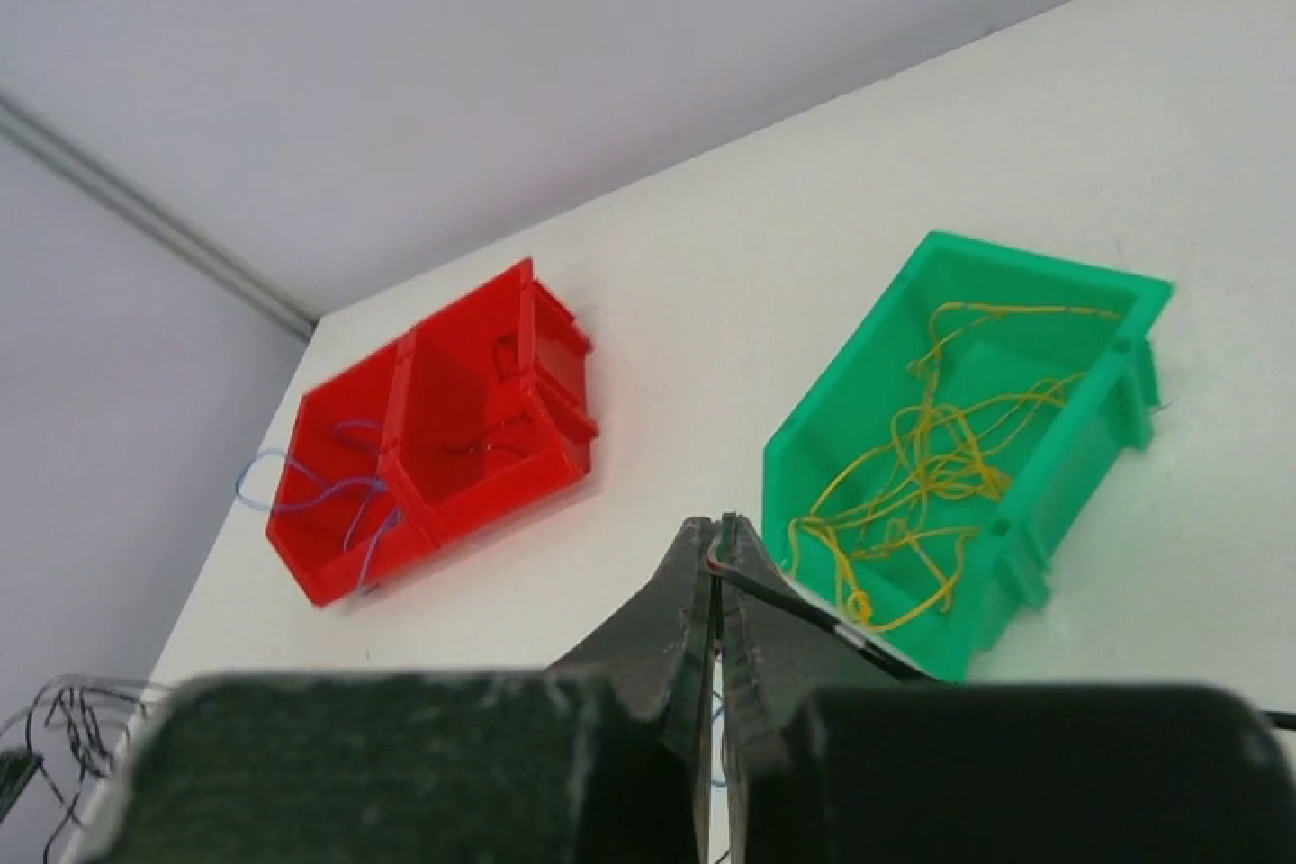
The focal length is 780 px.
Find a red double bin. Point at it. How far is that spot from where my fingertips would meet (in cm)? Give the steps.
Where the fingertips would meet: at (718, 532), depth ≈ 14.9 cm
Red double bin: at (450, 427), depth ≈ 58.9 cm
Forward = object depth - fingertip depth = 58.9 - 14.9 = 44.0 cm
Right of the fingertips ≈ -20.7 cm
Down from the fingertips ≈ -2.6 cm
Distance = √(forward² + right² + down²) = √(44.0² + (-20.7)² + (-2.6)²) = 48.7 cm
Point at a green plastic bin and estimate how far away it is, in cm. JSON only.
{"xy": [1044, 283], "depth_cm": 34.8}
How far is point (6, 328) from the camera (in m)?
0.69
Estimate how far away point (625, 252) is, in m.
0.67
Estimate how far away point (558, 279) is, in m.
0.70
